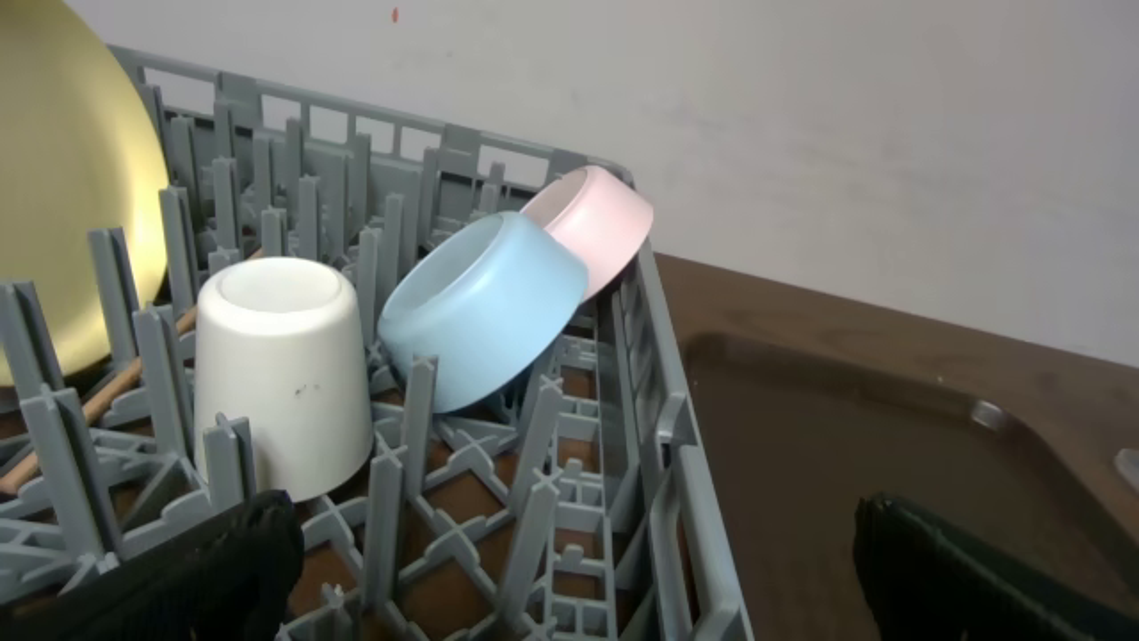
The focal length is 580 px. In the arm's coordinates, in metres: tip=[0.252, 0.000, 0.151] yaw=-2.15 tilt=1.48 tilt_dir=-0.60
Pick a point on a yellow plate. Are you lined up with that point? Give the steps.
Yellow plate: pixel (80, 154)
Spot straight below the gripper: below the picture
Offset right in the picture ≈ -0.270 m
Offset up in the picture ≈ 0.261 m
Picture right, in the arm's axes = (cos(yaw), sin(yaw)) = (cos(-2.15), sin(-2.15)) = (-0.547, -0.837)
Picture up, in the arm's axes = (-sin(yaw), cos(yaw)) = (0.837, -0.547)
Move = offset right × picture right + offset up × picture up = -0.270 × (-0.547, -0.837) + 0.261 × (0.837, -0.547) = (0.366, 0.083) m
New position = tip + move = (0.252, 0.000) + (0.366, 0.083) = (0.618, 0.083) m
Distance to move = √(0.366² + 0.083²) = 0.375 m
Lined up (within 0.02 m)? 0.375 ≥ 0.02, so no
